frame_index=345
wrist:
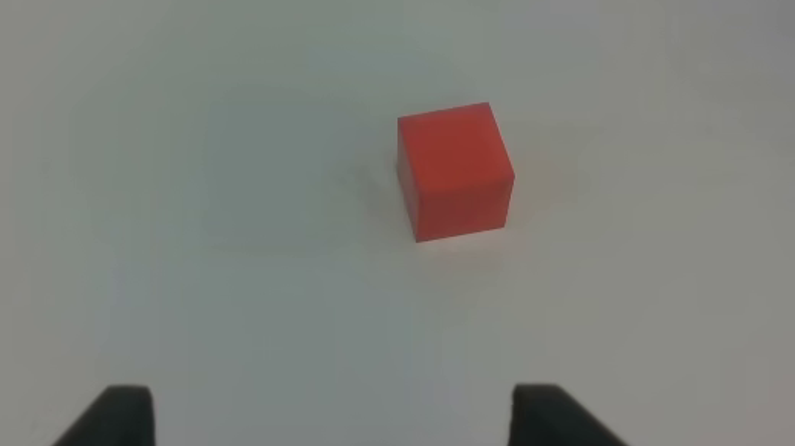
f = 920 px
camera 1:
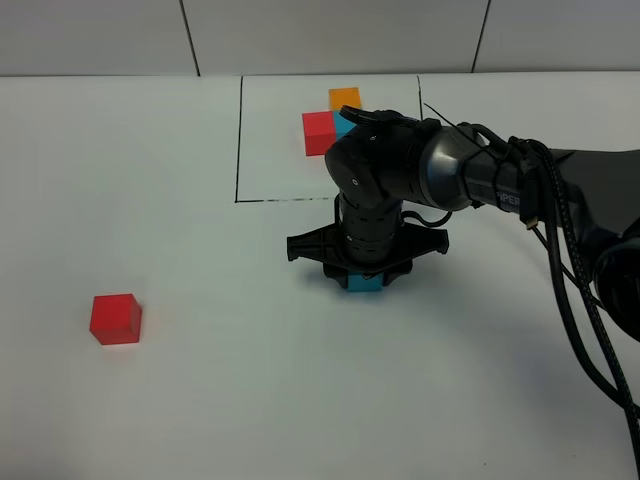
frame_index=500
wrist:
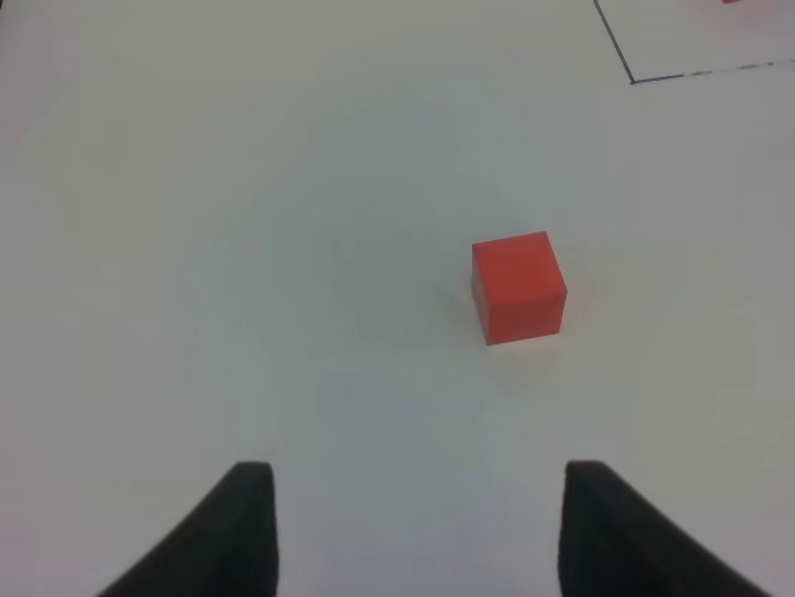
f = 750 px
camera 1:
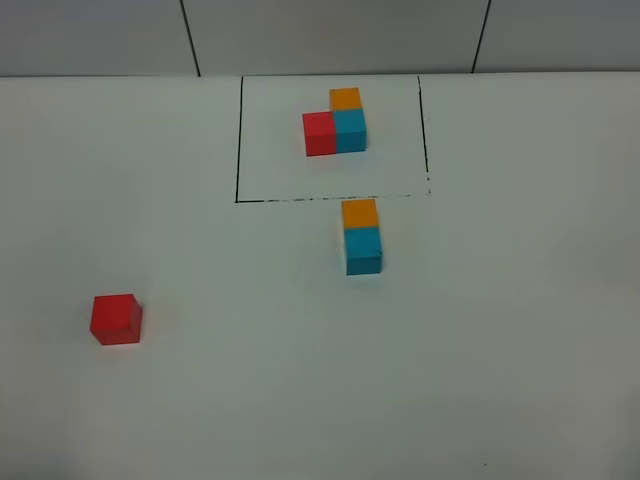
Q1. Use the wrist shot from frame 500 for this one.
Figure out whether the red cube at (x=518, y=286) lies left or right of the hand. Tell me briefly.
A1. Confirmed: right.

